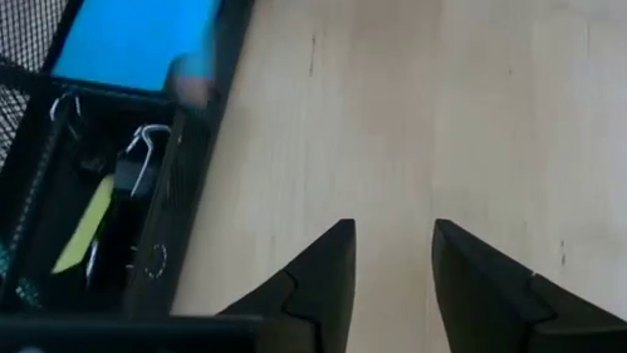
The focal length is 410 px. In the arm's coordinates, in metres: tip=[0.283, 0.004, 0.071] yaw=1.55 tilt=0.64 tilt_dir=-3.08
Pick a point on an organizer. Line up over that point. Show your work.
Organizer: at (19, 195)
Going straight down, the gripper lands at: (385, 263)
Offset right in the image ≈ -0.184 m
Offset up in the image ≈ 0.033 m
Image right, in the arm's axes = (cos(yaw), sin(yaw)) = (cos(1.55), sin(1.55)) = (0.021, 1.000)
Image up, in the arm's axes = (-sin(yaw), cos(yaw)) = (-1.000, 0.021)
Move = offset right × image right + offset up × image up = -0.184 × (0.021, 1.000) + 0.033 × (-1.000, 0.021) = (-0.037, -0.183) m
Target = tip + move = (0.283, 0.004) + (-0.037, -0.183) = (0.246, -0.179) m
Length of the move = √((-0.037)² + (-0.183)²) = 0.187 m
Lined up before moving (within 0.02 m)? 0.187 ≥ 0.02, so no
